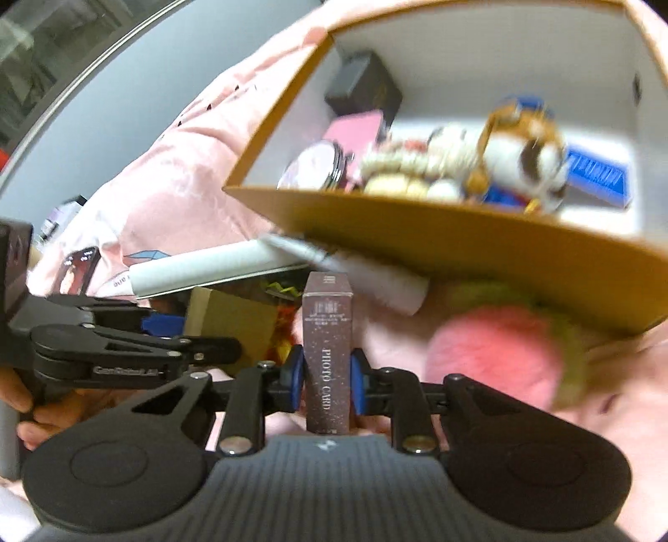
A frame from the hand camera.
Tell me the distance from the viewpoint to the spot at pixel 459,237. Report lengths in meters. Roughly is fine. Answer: The spot at pixel 459,237 sits about 0.14 meters away.
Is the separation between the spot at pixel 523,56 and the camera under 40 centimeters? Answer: Yep
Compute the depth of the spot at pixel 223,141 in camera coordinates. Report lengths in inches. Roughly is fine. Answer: Estimated at 11 inches.
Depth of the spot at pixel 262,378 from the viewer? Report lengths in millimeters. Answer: 98 millimeters or so.
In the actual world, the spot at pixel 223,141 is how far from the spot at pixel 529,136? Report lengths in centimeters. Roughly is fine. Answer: They're about 27 centimeters apart.
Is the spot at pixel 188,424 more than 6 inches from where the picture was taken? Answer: Nope
